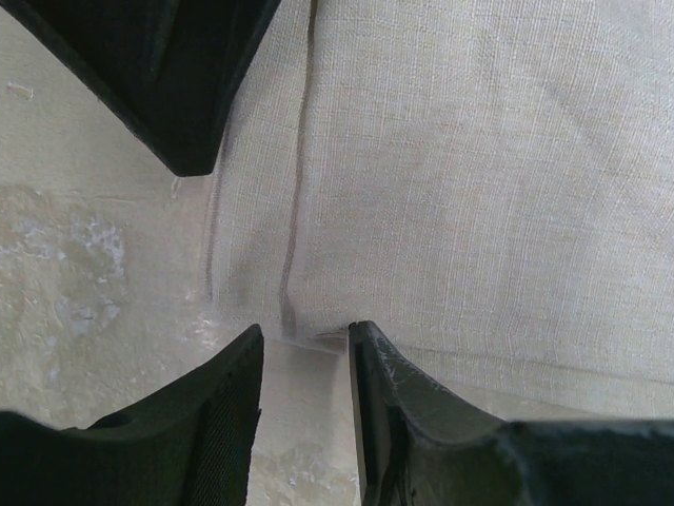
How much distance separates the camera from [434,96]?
15.6 cm

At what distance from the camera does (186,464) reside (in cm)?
6.9

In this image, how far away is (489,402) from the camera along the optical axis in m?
0.172

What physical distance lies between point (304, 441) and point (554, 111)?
0.500ft

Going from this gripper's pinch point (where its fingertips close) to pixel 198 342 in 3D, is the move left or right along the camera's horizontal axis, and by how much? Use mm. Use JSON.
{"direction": "left", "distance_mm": 46}

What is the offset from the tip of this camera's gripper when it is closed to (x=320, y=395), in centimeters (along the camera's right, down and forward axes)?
(0.1, 2.9, 2.7)

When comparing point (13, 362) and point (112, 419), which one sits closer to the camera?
point (112, 419)

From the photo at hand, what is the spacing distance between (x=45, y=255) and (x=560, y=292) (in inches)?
7.58

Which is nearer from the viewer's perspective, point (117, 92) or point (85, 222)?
point (117, 92)

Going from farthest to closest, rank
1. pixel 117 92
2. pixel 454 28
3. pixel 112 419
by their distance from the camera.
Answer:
pixel 454 28, pixel 117 92, pixel 112 419

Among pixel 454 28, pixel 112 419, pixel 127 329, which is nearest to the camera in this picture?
pixel 112 419

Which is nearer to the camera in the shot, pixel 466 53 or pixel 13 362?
pixel 466 53

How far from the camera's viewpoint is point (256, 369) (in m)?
0.129

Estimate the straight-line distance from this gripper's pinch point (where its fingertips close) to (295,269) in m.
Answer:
0.029

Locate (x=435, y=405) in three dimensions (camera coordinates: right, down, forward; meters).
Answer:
(0.019, 0.029, 0.086)

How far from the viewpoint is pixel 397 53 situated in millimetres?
154

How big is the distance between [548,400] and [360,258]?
0.090 metres

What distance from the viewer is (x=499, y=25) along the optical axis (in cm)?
15.1

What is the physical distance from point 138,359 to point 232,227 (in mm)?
65

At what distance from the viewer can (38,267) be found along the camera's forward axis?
0.170m

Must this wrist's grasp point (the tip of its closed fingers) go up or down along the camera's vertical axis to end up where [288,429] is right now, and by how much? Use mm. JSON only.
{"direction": "down", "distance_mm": 43}

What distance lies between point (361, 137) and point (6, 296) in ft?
0.486

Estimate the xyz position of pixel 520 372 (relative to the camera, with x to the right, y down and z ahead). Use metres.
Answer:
(0.070, 0.045, 0.170)

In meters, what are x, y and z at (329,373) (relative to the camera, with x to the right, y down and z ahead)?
(-0.003, 0.046, 0.173)

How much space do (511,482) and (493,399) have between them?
147 mm

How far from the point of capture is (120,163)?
16.4 cm

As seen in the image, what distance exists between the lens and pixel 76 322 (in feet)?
0.568
